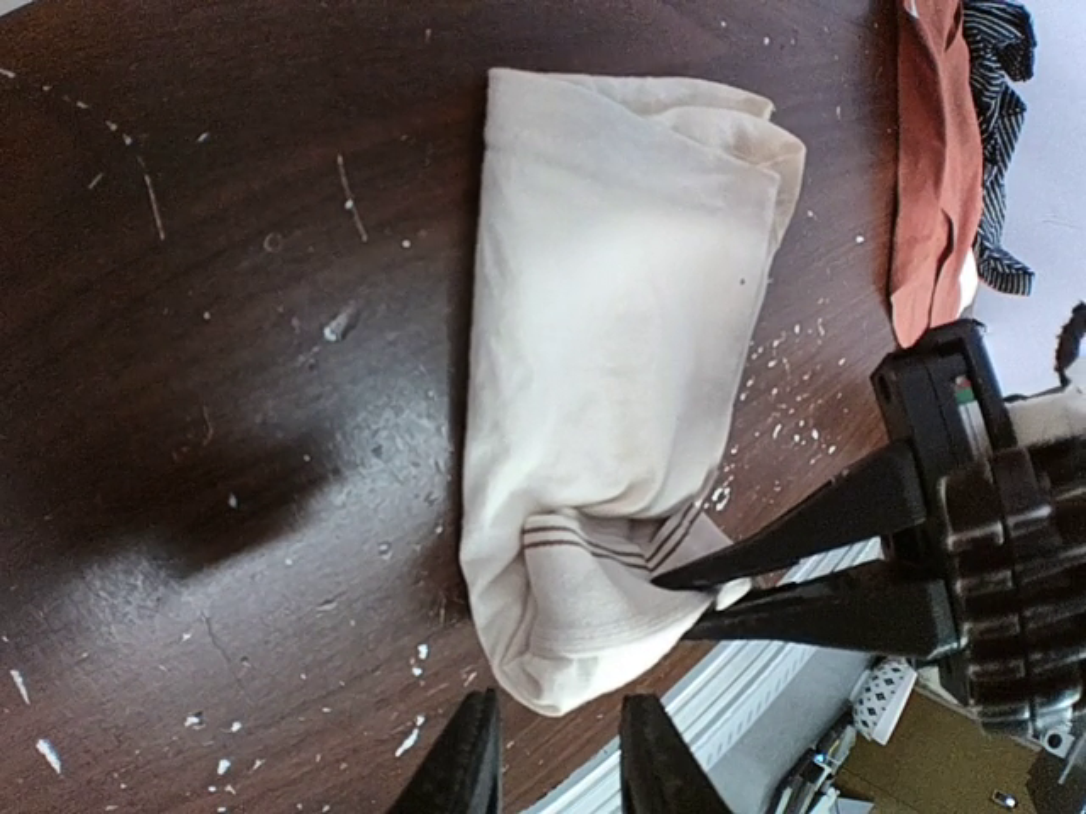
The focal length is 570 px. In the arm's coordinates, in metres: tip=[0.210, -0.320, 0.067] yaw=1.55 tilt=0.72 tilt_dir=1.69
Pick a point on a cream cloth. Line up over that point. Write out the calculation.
Cream cloth: at (638, 195)
Going straight down, the gripper lands at: (409, 572)
Gap right in the picture ≈ 0.064 m
Gap up in the picture ≈ 0.088 m
Picture right, in the arm's axes = (cos(yaw), sin(yaw)) = (cos(1.55), sin(1.55)) = (0.021, 1.000)
Picture up, in the arm's axes = (-sin(yaw), cos(yaw)) = (-1.000, 0.021)
Move = gap right × picture right + gap up × picture up = 0.064 × (0.021, 1.000) + 0.088 × (-1.000, 0.021) = (-0.087, 0.066) m
New position = tip + move = (0.210, -0.320) + (-0.087, 0.066) = (0.123, -0.254) m
Length of the move = √((-0.087)² + 0.066²) = 0.109 m
Lined up already (within 0.02 m)? 0.109 ≥ 0.02, so no
